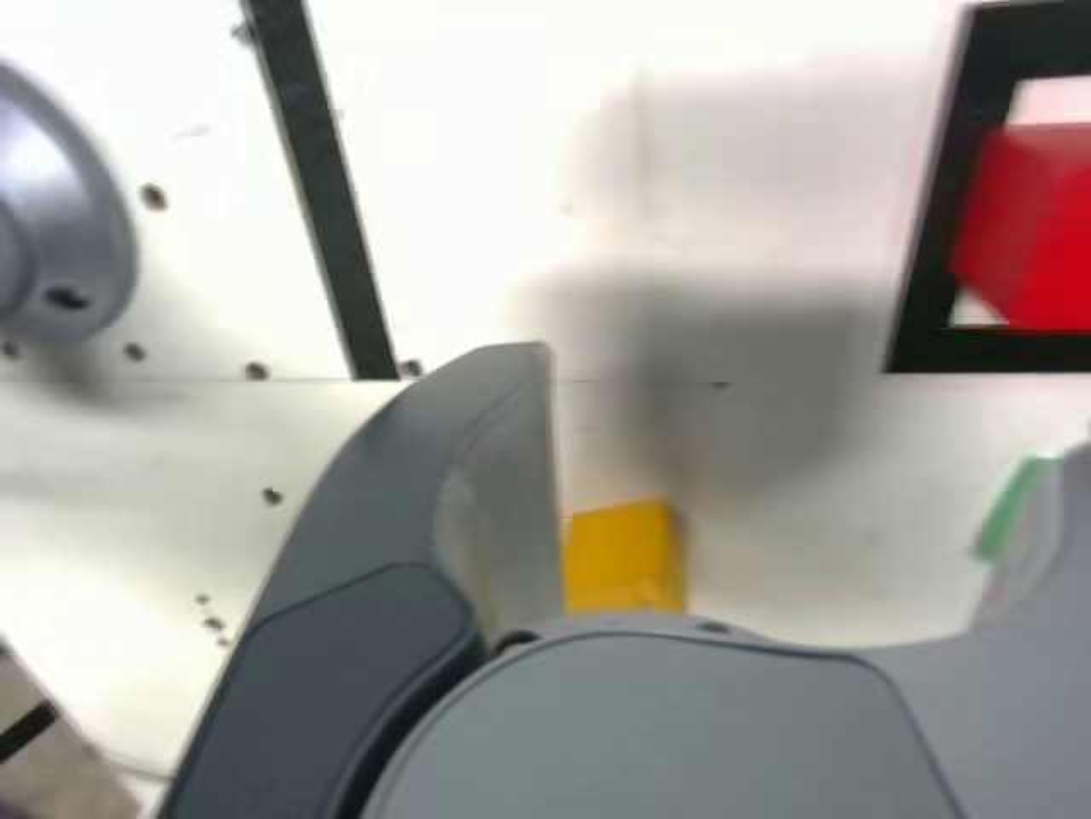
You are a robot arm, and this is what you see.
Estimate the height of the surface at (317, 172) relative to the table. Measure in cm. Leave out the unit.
0.0
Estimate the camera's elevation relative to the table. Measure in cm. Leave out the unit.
20.4
